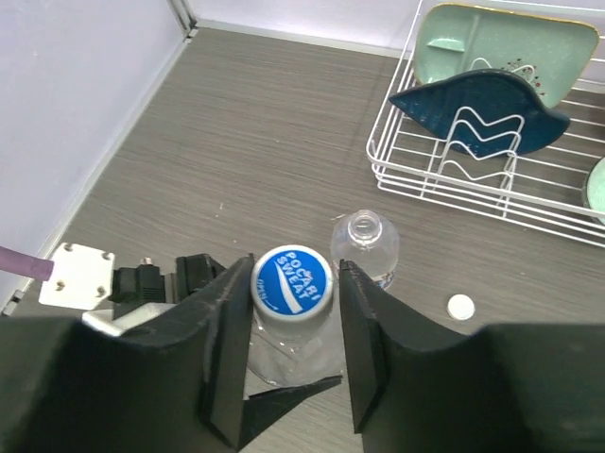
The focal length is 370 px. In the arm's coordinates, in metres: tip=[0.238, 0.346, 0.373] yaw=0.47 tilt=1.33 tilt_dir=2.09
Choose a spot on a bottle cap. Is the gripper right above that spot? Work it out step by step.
Bottle cap: pixel (293, 280)
Spot straight below the gripper: (296, 270)
Gap right in the image ~ 0.003 m
Gap up in the image ~ -0.012 m
Image right, in the arm's axes = (cos(yaw), sin(yaw)) = (cos(0.47), sin(0.47)) = (0.892, 0.453)
Image up, in the arm's axes = (-sin(yaw), cos(yaw)) = (-0.453, 0.892)
Move = gap right * image right + gap up * image up = 0.003 * (0.892, 0.453) + (-0.012) * (-0.453, 0.892) = (0.008, -0.009) m
New position = tip + move = (0.238, 0.346) + (0.008, -0.009) = (0.246, 0.337) m
Distance to move = sqrt(0.008**2 + (-0.009)**2) = 0.012 m
Lined up (within 0.02 m)? 0.012 < 0.02, so yes
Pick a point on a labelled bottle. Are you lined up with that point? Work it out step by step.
Labelled bottle: pixel (364, 238)
Spot straight below the gripper: (296, 270)
Gap right in the image ~ 0.026 m
Gap up in the image ~ 0.087 m
Image right, in the arm's axes = (cos(yaw), sin(yaw)) = (cos(0.47), sin(0.47)) = (0.892, 0.453)
Image up, in the arm's axes = (-sin(yaw), cos(yaw)) = (-0.453, 0.892)
Move = gap right * image right + gap up * image up = 0.026 * (0.892, 0.453) + 0.087 * (-0.453, 0.892) = (-0.016, 0.089) m
New position = tip + move = (0.238, 0.346) + (-0.016, 0.089) = (0.222, 0.435) m
Distance to move = sqrt((-0.016)**2 + 0.089**2) = 0.090 m
Lined up (within 0.02 m)? 0.090 >= 0.02, so no
